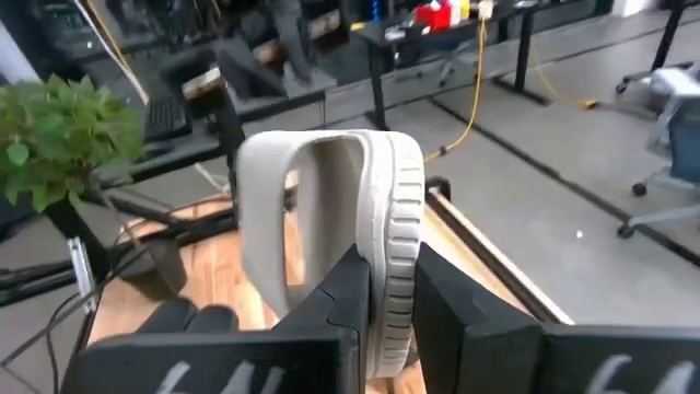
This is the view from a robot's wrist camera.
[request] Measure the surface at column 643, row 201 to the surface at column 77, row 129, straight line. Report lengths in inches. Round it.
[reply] 101
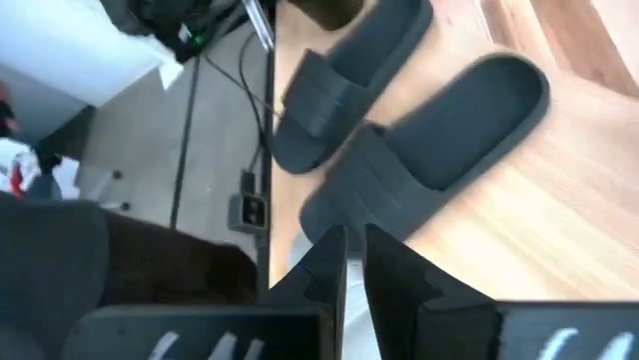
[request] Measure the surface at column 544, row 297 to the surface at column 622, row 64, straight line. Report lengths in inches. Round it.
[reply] 9
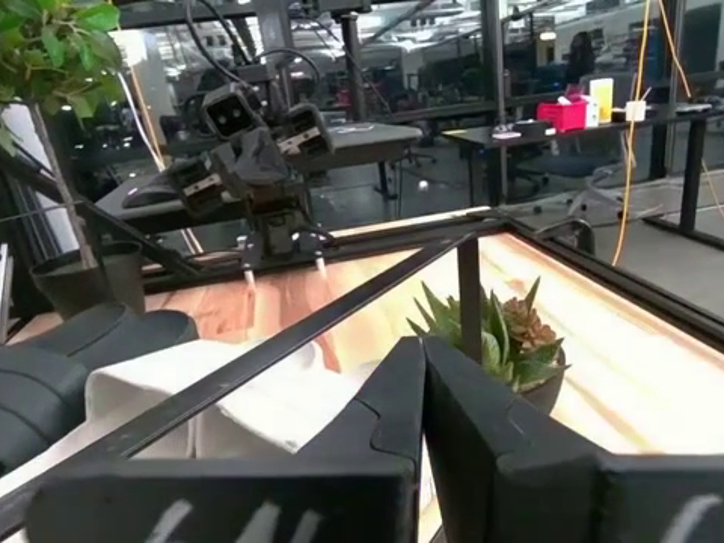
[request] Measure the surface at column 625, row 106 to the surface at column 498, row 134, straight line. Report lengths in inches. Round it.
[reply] 34
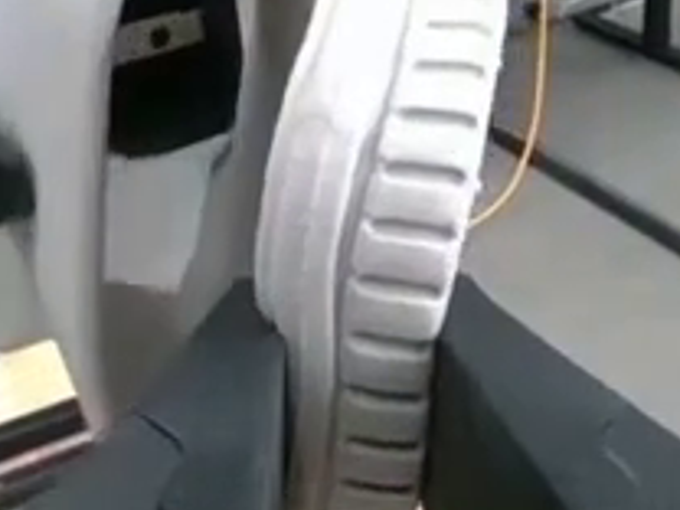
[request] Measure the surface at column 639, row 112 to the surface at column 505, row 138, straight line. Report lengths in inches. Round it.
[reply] 17
